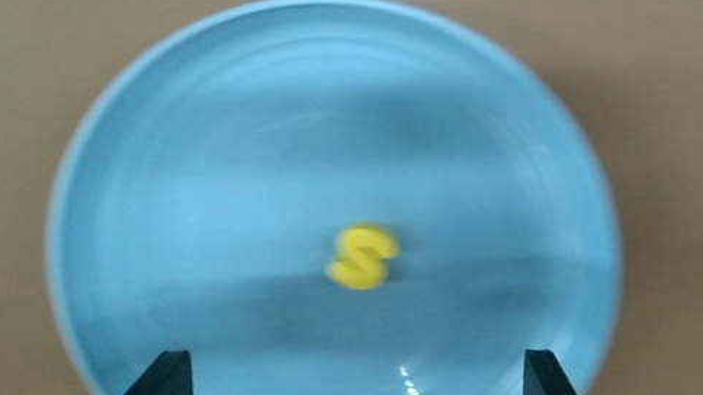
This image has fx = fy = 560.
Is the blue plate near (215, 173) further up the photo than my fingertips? yes
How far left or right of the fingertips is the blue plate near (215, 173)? 5.5cm left
